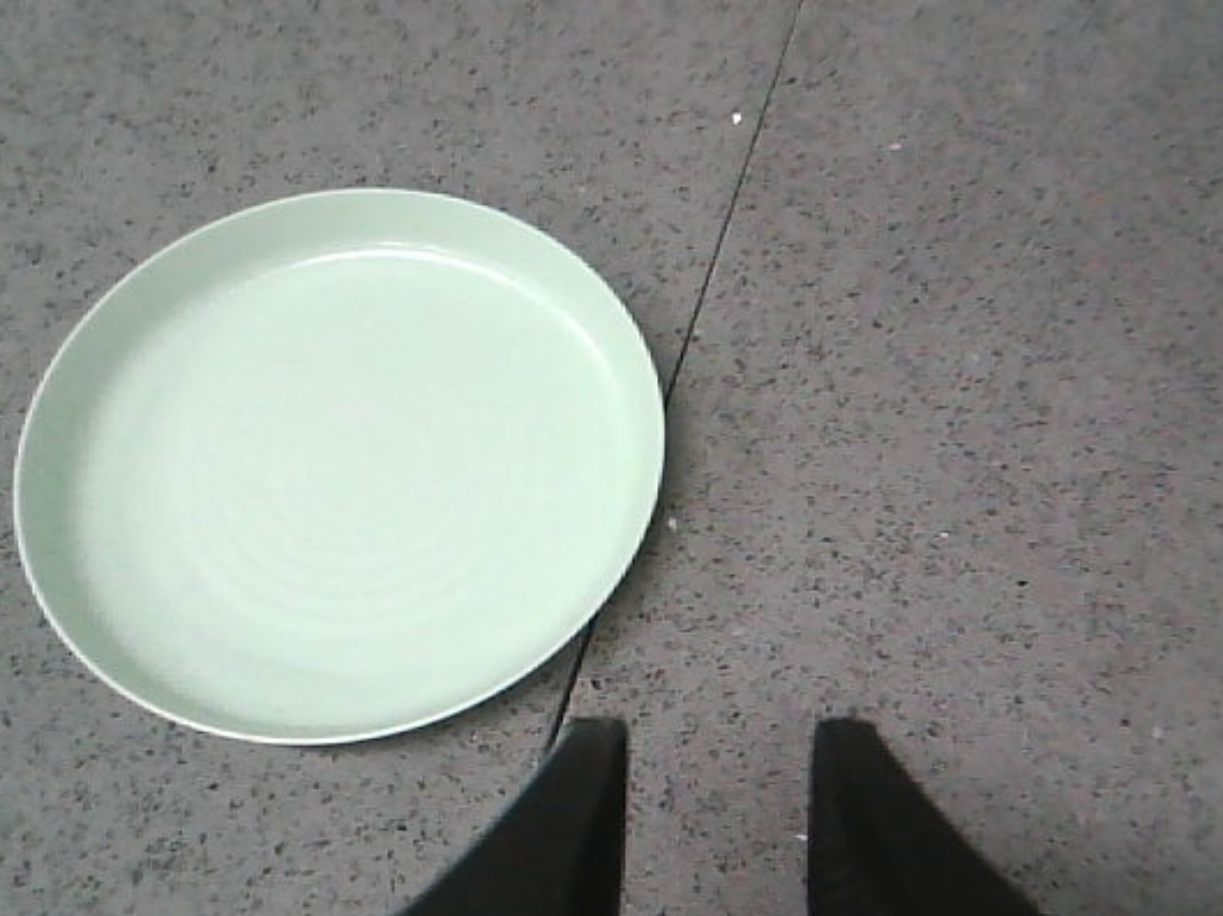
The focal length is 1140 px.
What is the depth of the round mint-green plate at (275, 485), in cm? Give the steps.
Real size ≈ 18.7 cm
Edges: (26, 569), (648, 362)
Size in pixels = sqrt((648 - 26)^2 + (569 - 362)^2) = 656 px
Depth = focal length * real size / size in pixels = 1140 * 18.7 / 656 = 32.5 cm
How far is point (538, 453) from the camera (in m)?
0.365
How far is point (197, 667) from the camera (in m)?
0.322
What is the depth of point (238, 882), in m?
0.303
